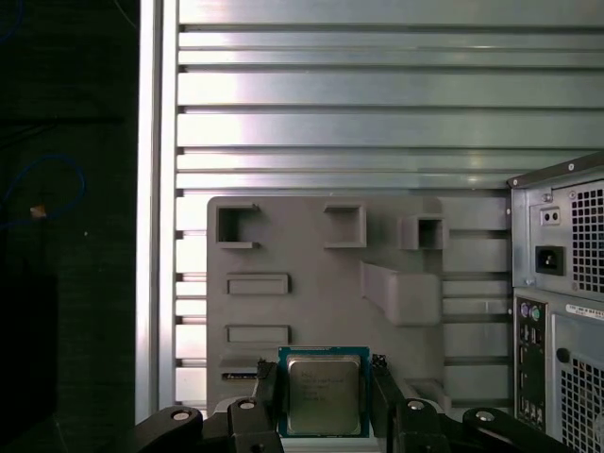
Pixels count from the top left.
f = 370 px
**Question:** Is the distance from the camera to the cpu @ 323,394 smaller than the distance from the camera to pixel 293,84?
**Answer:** Yes

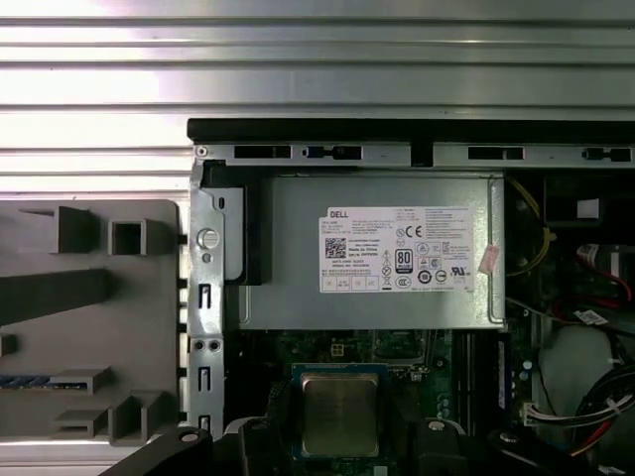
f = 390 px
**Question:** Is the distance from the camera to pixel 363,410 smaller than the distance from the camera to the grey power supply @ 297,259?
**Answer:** Yes

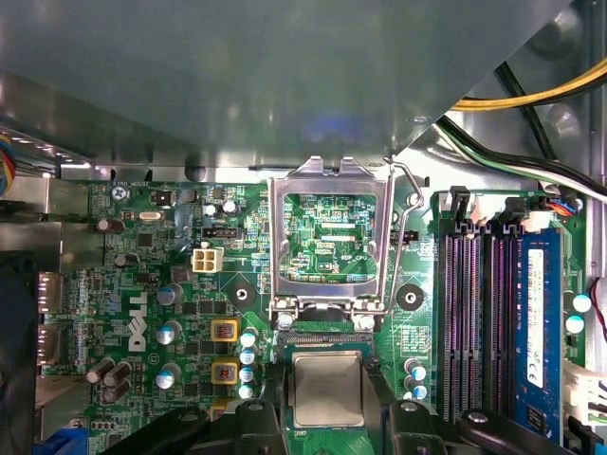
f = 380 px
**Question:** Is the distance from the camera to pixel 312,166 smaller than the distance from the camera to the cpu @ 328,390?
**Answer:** Yes

